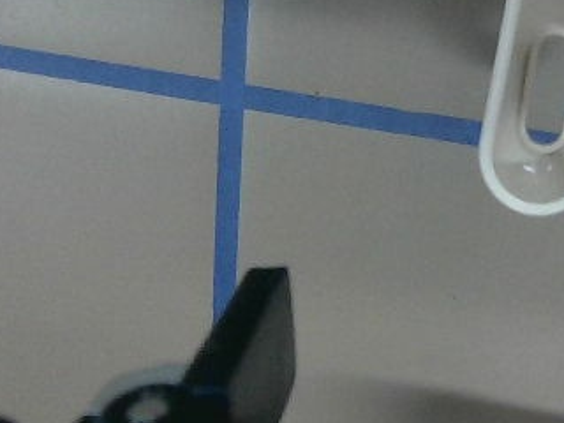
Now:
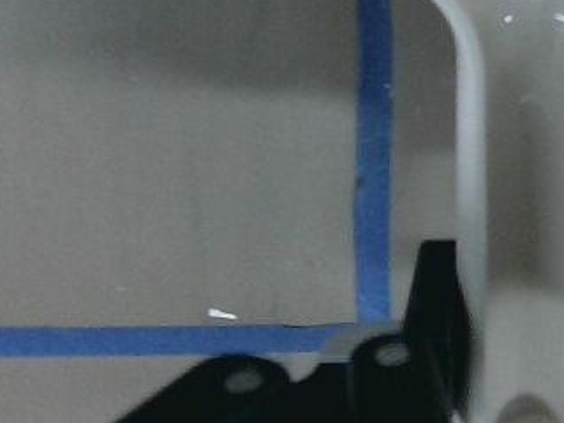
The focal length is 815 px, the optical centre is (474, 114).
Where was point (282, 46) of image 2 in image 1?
out of view
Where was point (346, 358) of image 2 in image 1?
on the gripper
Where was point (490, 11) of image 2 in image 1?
out of view
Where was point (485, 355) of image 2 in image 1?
out of view
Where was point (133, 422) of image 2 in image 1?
on the gripper
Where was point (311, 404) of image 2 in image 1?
on the gripper
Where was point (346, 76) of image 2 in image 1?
out of view
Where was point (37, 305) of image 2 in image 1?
out of view
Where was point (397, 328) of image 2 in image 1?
on the gripper
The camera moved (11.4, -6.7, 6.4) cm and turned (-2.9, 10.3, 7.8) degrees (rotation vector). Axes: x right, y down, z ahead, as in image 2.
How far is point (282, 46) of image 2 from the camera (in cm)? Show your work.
Same point in image 1: out of view, so can't triangulate
Depth ≈ 21.6 cm
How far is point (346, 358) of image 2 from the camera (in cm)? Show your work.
Same point in image 1: it moves with the camera, so can't triangulate
Depth ≈ 10.8 cm
